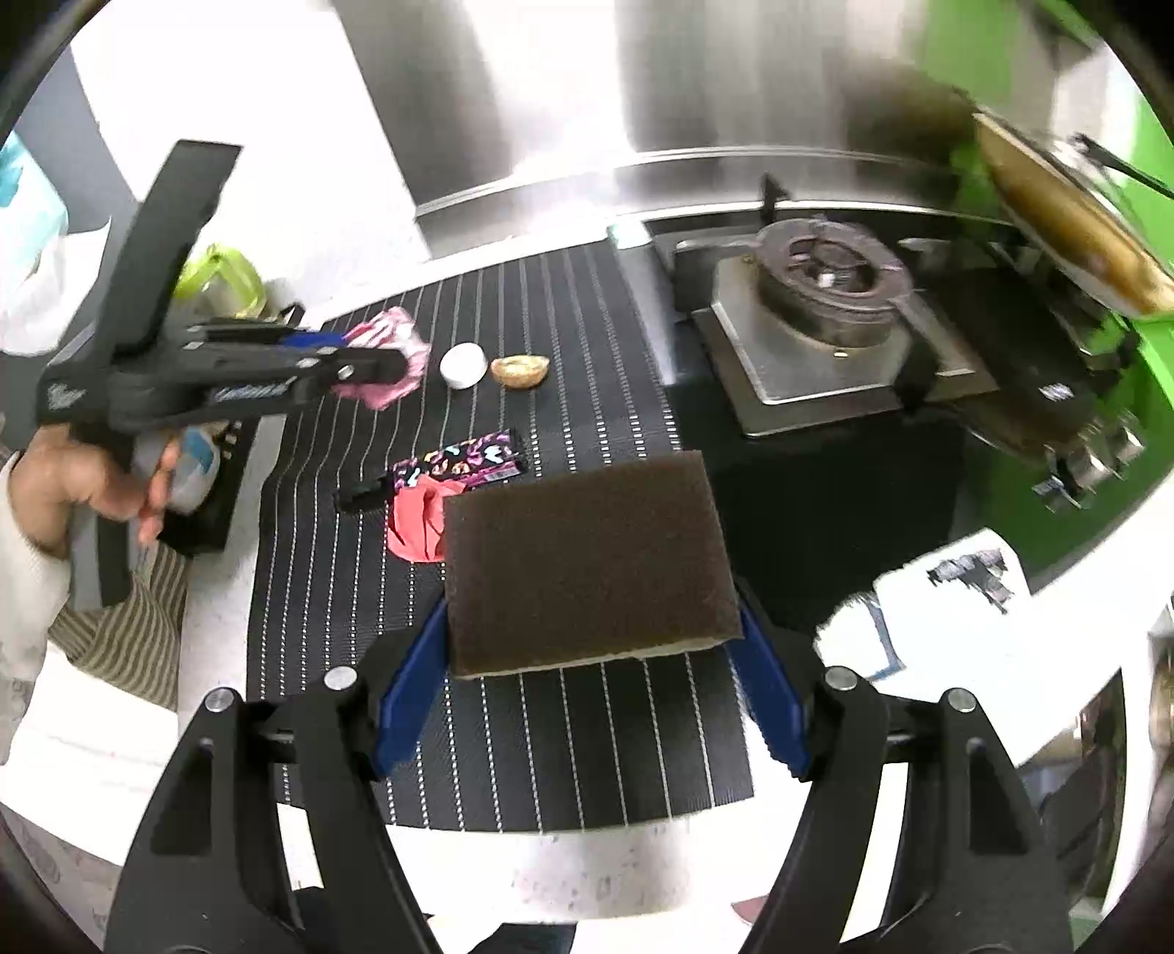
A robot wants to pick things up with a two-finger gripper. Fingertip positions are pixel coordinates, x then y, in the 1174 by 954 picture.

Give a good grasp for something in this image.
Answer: [[434, 387], [497, 352]]

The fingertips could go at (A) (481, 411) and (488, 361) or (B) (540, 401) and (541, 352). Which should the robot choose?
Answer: B

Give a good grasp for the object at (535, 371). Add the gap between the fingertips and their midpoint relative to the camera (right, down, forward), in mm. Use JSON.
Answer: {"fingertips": [[519, 353], [522, 407]], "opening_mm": 51, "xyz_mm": [-46, -65, 296]}

